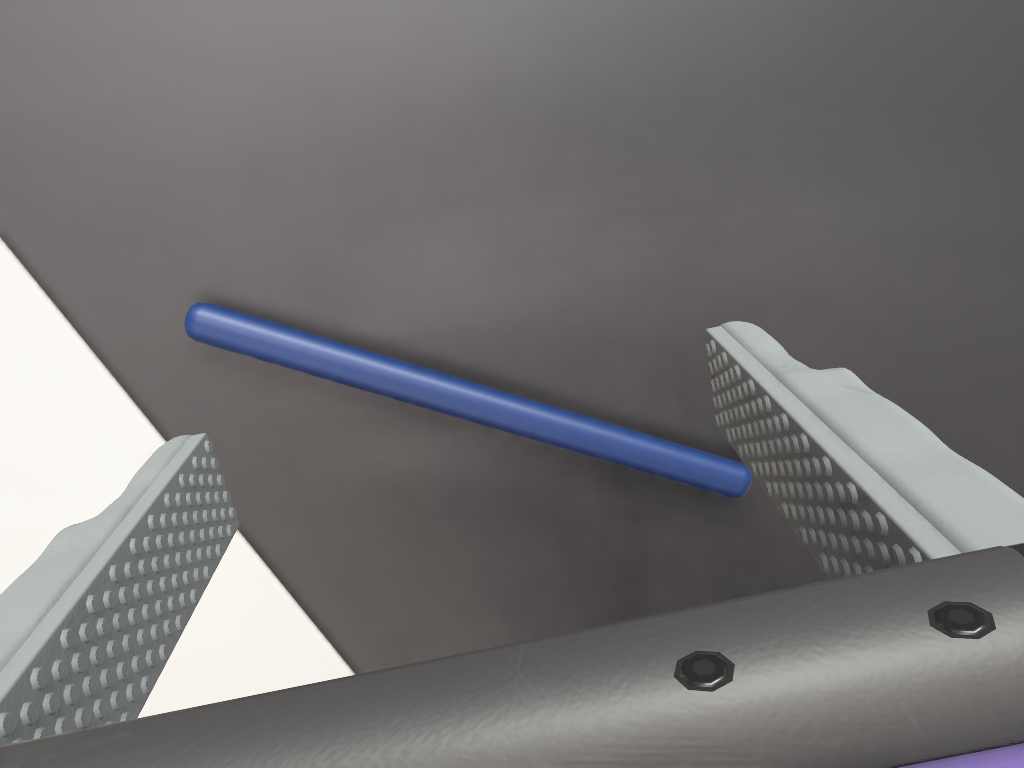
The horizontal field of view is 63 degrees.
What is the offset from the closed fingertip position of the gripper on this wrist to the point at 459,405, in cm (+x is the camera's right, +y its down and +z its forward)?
(-0.5, -0.4, 6.2)

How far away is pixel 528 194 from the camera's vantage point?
0.24 m

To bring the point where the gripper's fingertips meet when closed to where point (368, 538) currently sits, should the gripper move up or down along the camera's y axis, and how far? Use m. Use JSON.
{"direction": "down", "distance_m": 0.041}

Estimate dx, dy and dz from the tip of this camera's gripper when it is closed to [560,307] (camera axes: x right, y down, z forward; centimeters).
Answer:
(2.5, -3.3, 6.3)

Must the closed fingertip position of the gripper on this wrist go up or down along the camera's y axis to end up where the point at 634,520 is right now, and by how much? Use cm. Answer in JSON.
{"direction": "down", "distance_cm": 3.5}

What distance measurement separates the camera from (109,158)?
228 millimetres

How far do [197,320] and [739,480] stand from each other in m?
0.17

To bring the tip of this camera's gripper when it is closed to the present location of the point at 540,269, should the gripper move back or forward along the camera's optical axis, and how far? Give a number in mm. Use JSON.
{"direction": "forward", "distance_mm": 59}

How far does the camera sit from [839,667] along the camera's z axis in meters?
0.06

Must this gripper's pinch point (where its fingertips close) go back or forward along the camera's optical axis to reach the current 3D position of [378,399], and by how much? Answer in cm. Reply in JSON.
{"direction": "forward", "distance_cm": 7.1}

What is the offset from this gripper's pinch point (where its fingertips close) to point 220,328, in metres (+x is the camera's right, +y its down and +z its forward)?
(-0.073, -0.026, 0.050)

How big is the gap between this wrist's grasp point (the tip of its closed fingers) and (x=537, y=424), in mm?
67

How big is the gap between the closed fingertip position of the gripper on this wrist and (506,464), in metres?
0.08

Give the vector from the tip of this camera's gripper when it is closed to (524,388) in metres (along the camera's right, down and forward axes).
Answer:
(0.014, -0.009, 0.071)

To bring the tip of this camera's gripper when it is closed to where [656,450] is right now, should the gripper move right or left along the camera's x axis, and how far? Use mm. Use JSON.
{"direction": "right", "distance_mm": 55}

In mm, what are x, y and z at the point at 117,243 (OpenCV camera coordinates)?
(-112, -40, 236)

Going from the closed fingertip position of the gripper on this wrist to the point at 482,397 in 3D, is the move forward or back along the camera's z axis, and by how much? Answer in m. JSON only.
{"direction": "forward", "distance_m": 0.062}

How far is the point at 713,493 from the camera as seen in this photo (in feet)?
0.89
